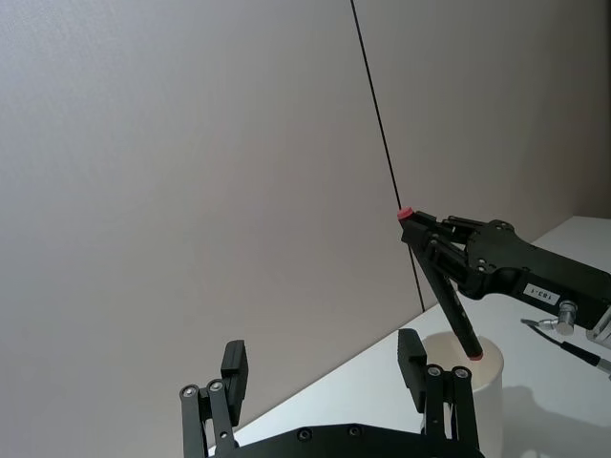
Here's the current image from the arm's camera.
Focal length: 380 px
Give me the range from the camera to pixel (564, 395). Answer in a sentence.
Answer: It's roughly 40.8 cm from the lens.
Who's closer to the camera, pixel (310, 275) or pixel (364, 411)? Answer in a sentence.
Answer: Pixel (364, 411) sits closer.
What's the range from the camera to pixel (373, 256)? Tell me briefly.
Answer: Around 58.8 cm.
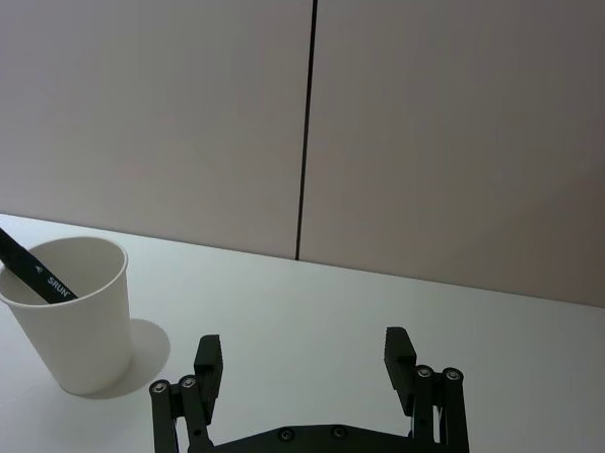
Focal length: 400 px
Give me the range from the camera to pixel (580, 196). Answer in a sentence.
Answer: It's roughly 45.4 cm from the lens.
Who's closer to the camera, pixel (273, 449) or pixel (335, 390)? Answer in a sentence.
Answer: Pixel (273, 449) sits closer.
What's the range from the camera to pixel (430, 328)? Tell me briefly.
Answer: Around 46.9 cm.
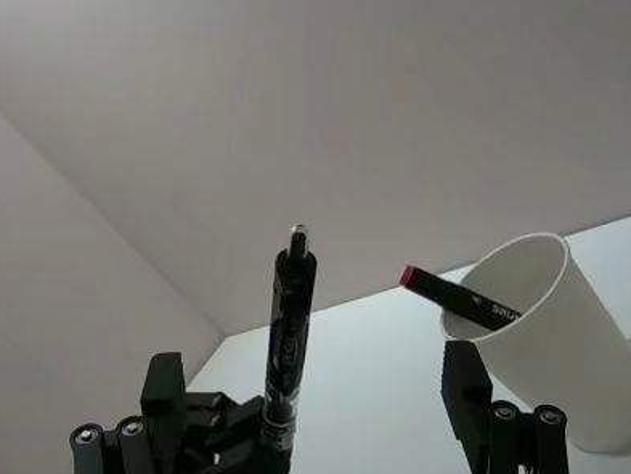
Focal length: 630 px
Give me the range from the camera to pixel (151, 291). Answer in a sentence.
Answer: It's roughly 94.1 cm from the lens.
Who's closer to the camera, pixel (354, 302) or pixel (487, 322)? Answer in a sentence.
Answer: Pixel (487, 322) sits closer.
What's the range from the camera to pixel (400, 315)? Tell me briefly.
Answer: Around 71.2 cm.
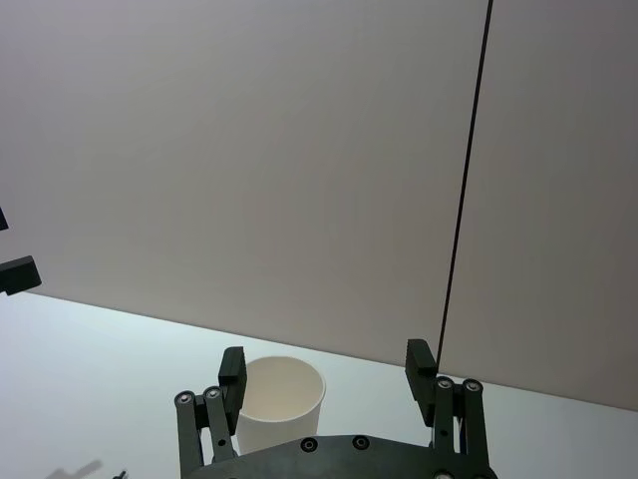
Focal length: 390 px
Give me the range from the camera to pixel (613, 421). Answer in a sentence.
Answer: It's roughly 51.3 cm from the lens.
Who's closer to the camera, pixel (189, 222) or pixel (515, 232)? Answer in a sentence.
Answer: Pixel (515, 232) sits closer.
What's the range from the camera to pixel (265, 89)? Tell me briefly.
Answer: Around 52.5 cm.
